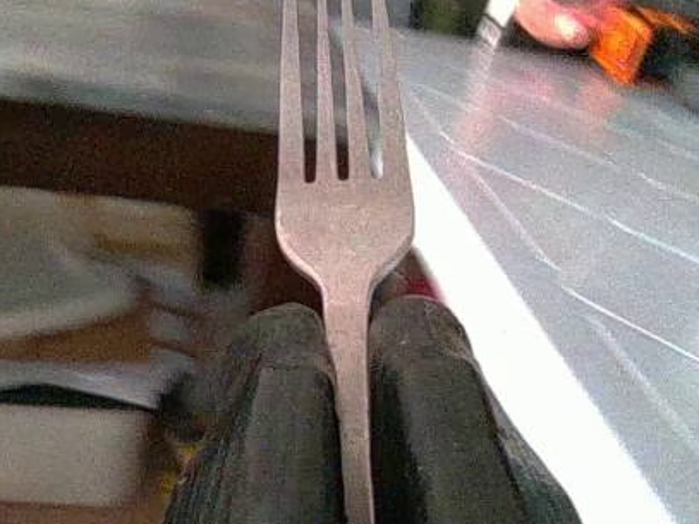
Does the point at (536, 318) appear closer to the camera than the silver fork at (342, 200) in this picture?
no
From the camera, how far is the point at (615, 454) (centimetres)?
From where the picture was taken, the point at (615, 454) is about 21.1 centimetres away.
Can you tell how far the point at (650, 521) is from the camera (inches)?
The range from the camera to the point at (650, 521) is 7.5 inches.
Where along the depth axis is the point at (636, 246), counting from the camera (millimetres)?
The depth of the point at (636, 246) is 359 millimetres.
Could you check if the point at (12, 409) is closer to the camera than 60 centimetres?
no
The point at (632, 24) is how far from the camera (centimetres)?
Looking through the camera, the point at (632, 24) is about 71.8 centimetres away.
